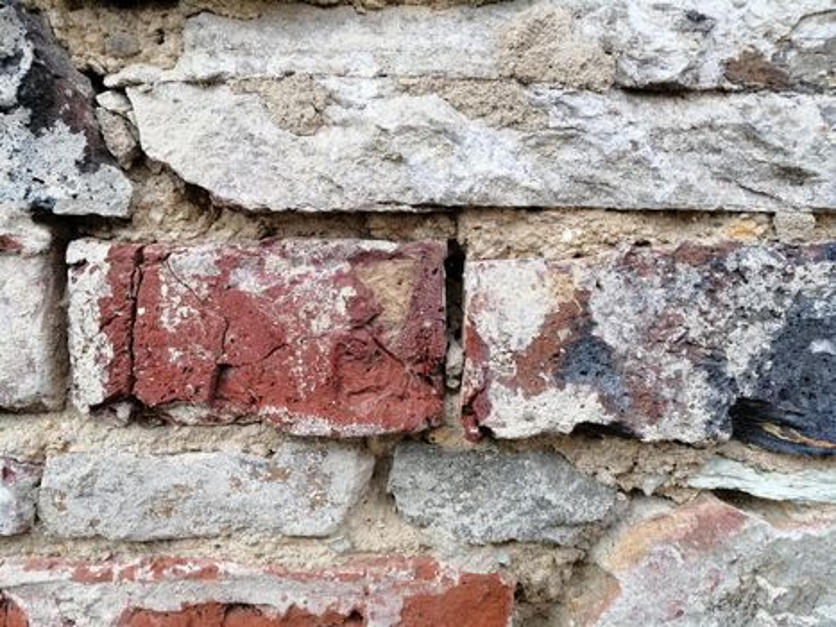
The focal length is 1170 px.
Q: The weathered red brick at 262,334 is how far from the camera?
A: 37.1 centimeters.
Q: Kindly provide the distance between the light grey stone at 203,493 and the weathered red brick at 262,334.
A: Around 6.0 centimeters.
Q: How far into the scene is the light grey stone at 203,493, counting from the camera?
A: Roughly 38.8 centimeters.
Q: How far does the surface at 287,378 lie from the point of view of this shot?
A: About 37.2 centimeters from the camera.
Q: Report the depth value at the surface at 684,330.
A: It's roughly 36.5 centimeters from the lens.
